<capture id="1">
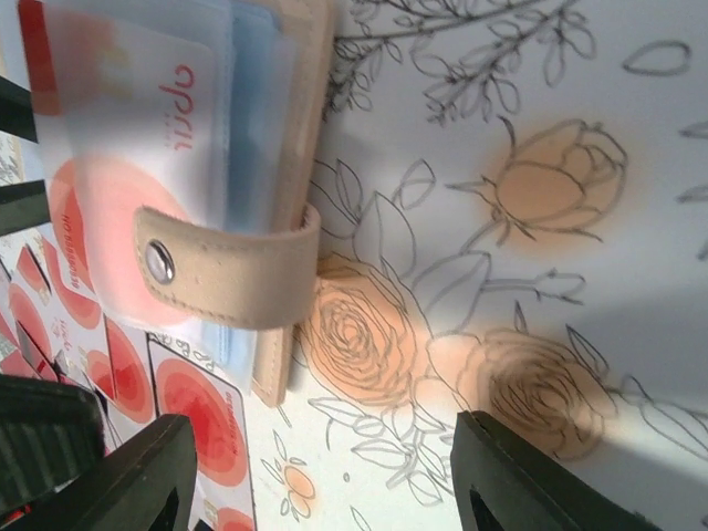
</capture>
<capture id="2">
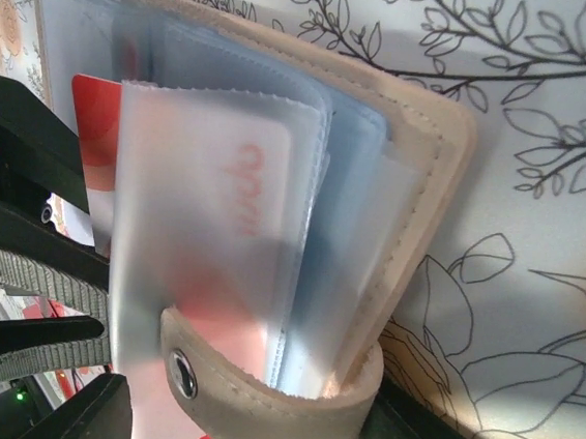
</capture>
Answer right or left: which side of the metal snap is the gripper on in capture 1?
right
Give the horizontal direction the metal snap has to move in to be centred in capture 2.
right
